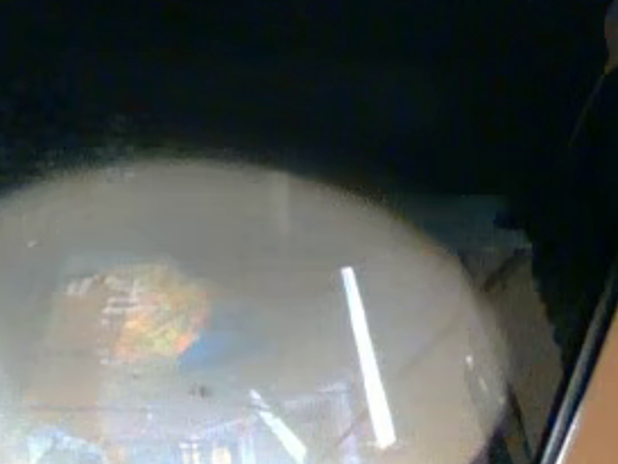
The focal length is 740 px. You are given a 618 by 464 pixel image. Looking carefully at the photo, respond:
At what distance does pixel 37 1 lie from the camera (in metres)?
0.05

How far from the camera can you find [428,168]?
60mm

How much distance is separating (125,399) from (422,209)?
37 mm

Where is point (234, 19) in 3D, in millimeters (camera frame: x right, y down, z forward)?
(-5, -15, 53)

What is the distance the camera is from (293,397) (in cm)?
7.6

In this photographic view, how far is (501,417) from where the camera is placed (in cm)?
7.5

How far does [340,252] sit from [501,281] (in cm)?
1.4

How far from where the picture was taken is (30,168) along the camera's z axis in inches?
2.39

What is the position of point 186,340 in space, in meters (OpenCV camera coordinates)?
(-0.012, 0.011, 0.072)

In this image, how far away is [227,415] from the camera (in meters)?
0.08

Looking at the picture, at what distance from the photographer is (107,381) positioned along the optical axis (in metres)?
0.07

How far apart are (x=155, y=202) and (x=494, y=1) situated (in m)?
0.03

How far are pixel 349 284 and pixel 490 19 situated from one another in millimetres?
26

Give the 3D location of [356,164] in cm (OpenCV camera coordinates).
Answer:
(0.4, -0.5, 6.1)

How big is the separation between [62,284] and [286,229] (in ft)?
0.07

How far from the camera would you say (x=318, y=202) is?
63 millimetres

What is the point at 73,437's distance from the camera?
79mm
